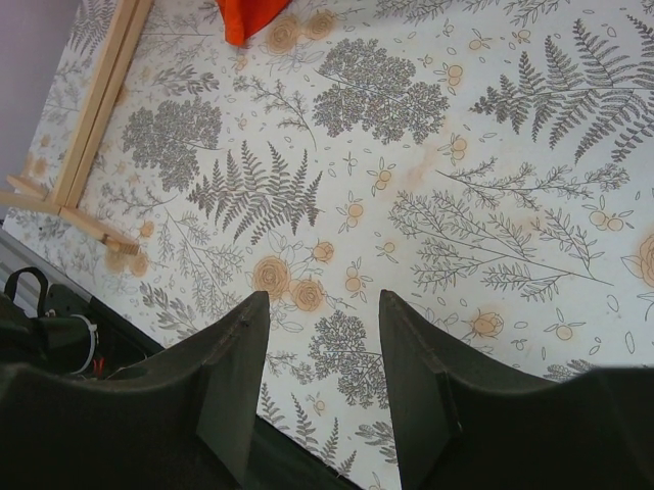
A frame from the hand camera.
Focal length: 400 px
[request] Which of the spot at pixel (386, 282) and the spot at pixel (188, 19) is the camera farther from?
a. the spot at pixel (386, 282)
b. the spot at pixel (188, 19)
[reply] b.
[request] Estimate the distance between the camera and the spot at pixel (593, 25).
a. 27.2 centimeters
b. 13.5 centimeters
c. 54.9 centimeters
d. 110.8 centimeters
[reply] a.
[request] Say whether the spot at pixel (517, 108) is located less than 20 centimeters from the camera that shot this.
a. No
b. Yes
[reply] a.
[request] How far away does the spot at pixel (415, 35) sit from the point where this was shot?
a. 32.9 centimeters
b. 60.6 centimeters
[reply] a.
[request] Quick one: depth of the spot at pixel (337, 164)?
a. 34.6 centimeters
b. 17.5 centimeters
[reply] a.
[request] Guess how far the spot at pixel (362, 142) is from the lens.
a. 8.1 centimeters
b. 16.6 centimeters
c. 33.8 centimeters
d. 4.0 centimeters
[reply] c.
